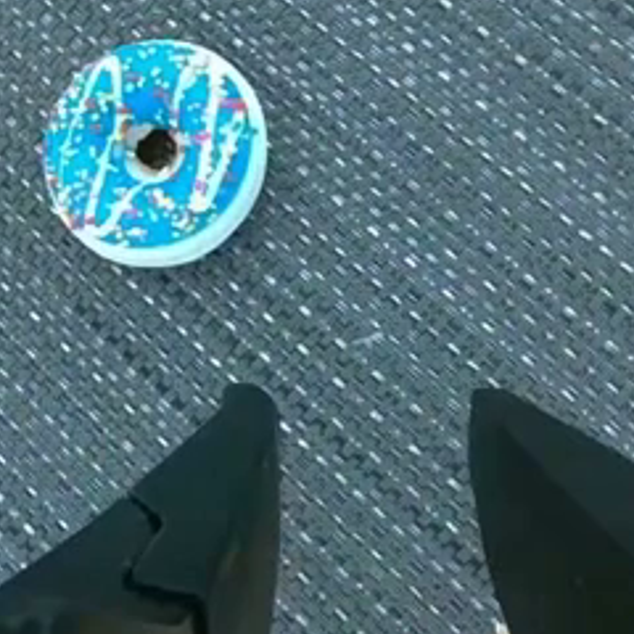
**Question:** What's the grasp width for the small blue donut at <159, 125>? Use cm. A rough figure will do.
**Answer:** 5 cm

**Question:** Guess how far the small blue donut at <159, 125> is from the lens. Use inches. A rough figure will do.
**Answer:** 7 in

